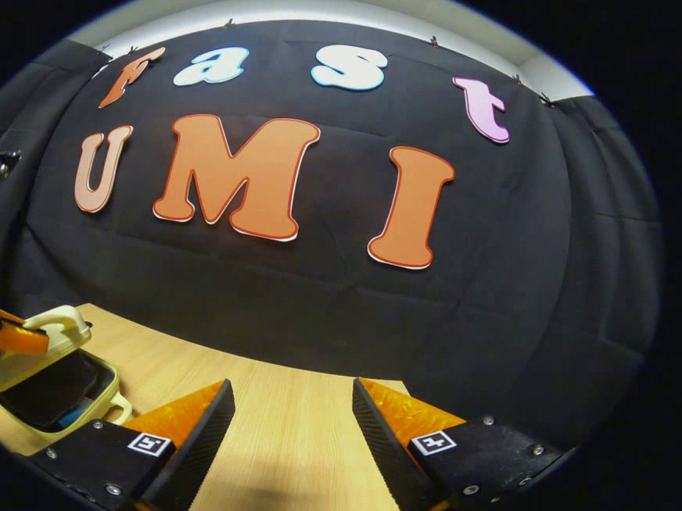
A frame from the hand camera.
**What's the z-distance of the point at (443, 206) from the camera?**
roughly 52.4 cm

**Roughly how far is the point at (206, 203) from the point at (304, 205) in the actual scene?**
roughly 21.3 cm

**How far back from the lens is the point at (263, 251)?**
roughly 51.2 cm

**How far does the camera sit from the point at (304, 205)?**
roughly 50.1 cm

**How far away does the point at (140, 184) sit from the point where this was shot?**
roughly 45.2 cm

**Please tell me the depth of the point at (117, 188) as seen from the camera.**
roughly 44.1 cm

**Give the 3D distance separating the point at (263, 251) and the point at (117, 188).**
roughly 45.5 cm

**how far is it the point at (140, 184) to the point at (167, 366)**
roughly 51.7 cm

